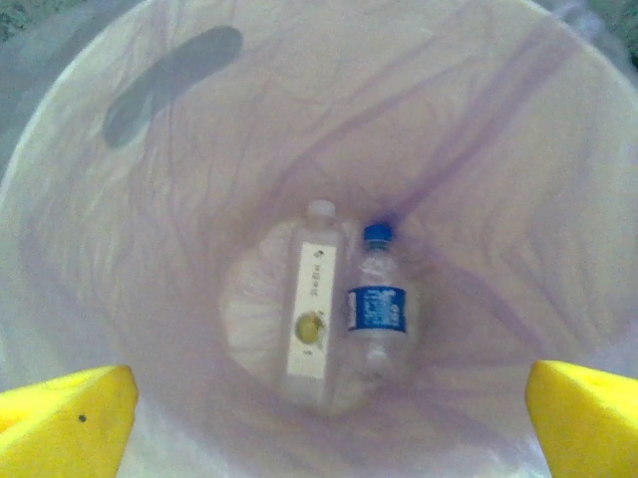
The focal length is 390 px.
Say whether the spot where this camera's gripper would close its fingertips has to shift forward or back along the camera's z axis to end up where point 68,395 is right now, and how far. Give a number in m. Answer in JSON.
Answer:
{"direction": "back", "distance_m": 0.019}

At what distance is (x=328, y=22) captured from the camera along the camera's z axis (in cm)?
21.2

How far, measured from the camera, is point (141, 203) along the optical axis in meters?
0.21

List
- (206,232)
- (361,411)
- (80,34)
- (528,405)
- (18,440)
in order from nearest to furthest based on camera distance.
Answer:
(18,440)
(528,405)
(80,34)
(206,232)
(361,411)

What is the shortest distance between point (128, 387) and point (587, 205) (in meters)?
0.20

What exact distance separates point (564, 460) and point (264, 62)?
0.738 ft

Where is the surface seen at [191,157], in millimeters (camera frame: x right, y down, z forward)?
(-83, -52, 247)

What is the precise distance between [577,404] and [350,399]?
33.3 cm

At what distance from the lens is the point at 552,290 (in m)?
0.21

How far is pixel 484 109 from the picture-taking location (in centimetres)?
22.8

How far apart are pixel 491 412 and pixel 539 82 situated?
0.617 ft

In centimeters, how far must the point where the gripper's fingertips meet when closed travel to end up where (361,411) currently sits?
30.0

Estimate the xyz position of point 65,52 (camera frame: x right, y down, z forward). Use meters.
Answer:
(-0.097, -0.071, 0.145)

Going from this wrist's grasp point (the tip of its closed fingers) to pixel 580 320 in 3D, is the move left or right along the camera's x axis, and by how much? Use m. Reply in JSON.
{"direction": "right", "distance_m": 0.121}

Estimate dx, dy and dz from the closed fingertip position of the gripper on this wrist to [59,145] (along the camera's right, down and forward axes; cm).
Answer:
(-10.5, -7.2, 5.8)

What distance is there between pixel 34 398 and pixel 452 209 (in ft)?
0.95

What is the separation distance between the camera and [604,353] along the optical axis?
158 millimetres

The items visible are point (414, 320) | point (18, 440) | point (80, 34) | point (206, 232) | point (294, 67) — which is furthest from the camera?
point (414, 320)

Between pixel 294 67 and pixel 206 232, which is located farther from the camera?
pixel 206 232

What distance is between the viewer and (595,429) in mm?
70

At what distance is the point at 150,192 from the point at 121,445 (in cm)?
16.0

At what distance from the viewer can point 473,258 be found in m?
0.30

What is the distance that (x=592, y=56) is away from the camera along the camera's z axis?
0.561ft

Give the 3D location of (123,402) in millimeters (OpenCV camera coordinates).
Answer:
(-46, 37, 89)

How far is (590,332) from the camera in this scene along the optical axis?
17.4 cm

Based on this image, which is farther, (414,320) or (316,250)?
(414,320)

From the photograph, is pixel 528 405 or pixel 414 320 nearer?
pixel 528 405
